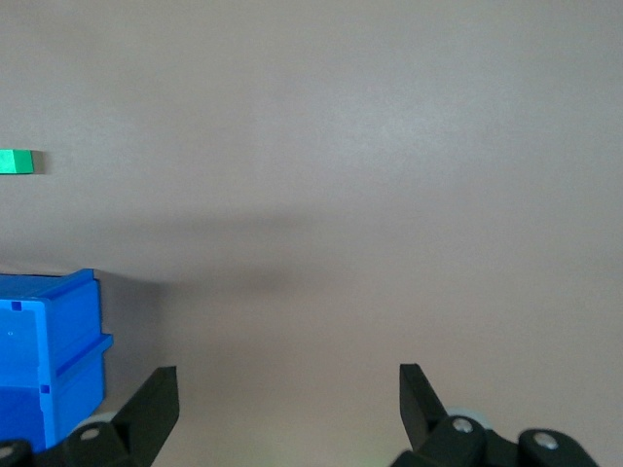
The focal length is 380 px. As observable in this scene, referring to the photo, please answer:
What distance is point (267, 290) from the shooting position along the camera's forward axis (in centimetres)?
61.7

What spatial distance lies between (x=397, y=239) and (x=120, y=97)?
1.575 feet

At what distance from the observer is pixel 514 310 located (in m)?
0.606

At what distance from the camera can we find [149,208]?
60.0 cm

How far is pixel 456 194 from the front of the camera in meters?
0.576

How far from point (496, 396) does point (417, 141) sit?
448 mm

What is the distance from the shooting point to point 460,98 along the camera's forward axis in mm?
551

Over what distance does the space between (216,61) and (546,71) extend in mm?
481

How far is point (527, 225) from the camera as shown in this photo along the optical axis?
1.905 feet

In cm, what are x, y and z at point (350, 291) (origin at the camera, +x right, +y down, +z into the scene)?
(6.0, 9.1, 61.1)

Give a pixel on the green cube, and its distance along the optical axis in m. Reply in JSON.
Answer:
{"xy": [17, 162], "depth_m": 0.561}

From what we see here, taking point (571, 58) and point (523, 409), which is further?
point (523, 409)

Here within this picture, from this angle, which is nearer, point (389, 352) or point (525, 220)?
point (525, 220)

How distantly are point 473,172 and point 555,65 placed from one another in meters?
0.186

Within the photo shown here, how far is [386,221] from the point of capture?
23.16 inches

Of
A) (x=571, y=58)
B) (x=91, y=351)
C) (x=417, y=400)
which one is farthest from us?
(x=91, y=351)

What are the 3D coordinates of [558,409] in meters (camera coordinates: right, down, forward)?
(0.415, 0.296, 0.633)

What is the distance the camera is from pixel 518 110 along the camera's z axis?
0.550 metres
